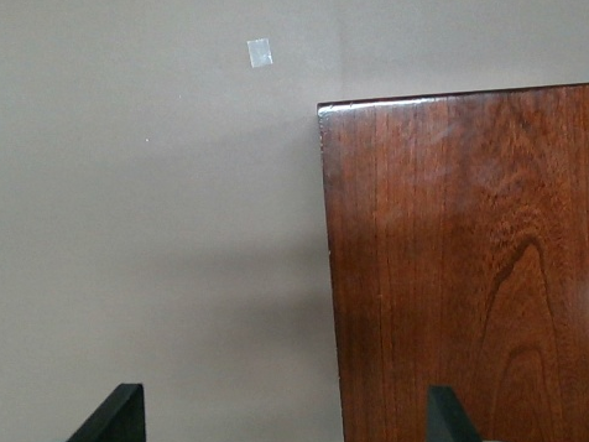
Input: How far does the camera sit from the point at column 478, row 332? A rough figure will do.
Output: 15 in
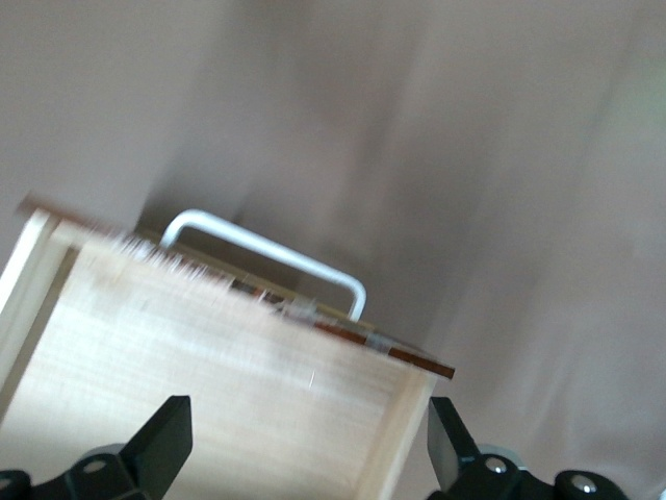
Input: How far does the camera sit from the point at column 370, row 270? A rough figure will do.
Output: 19 in
